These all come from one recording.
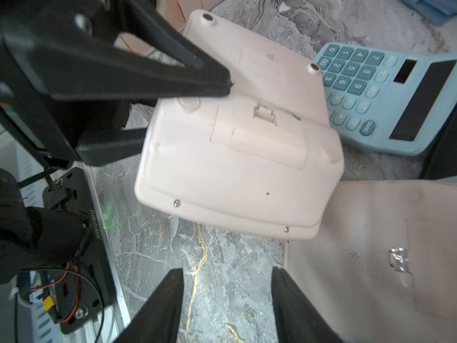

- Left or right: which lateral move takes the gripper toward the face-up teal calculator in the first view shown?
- right
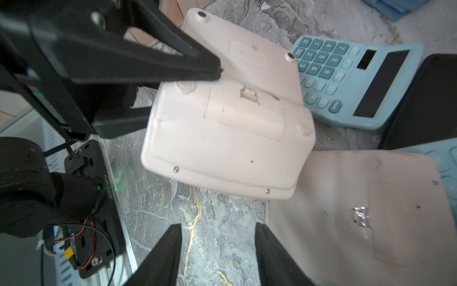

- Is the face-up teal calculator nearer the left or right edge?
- right
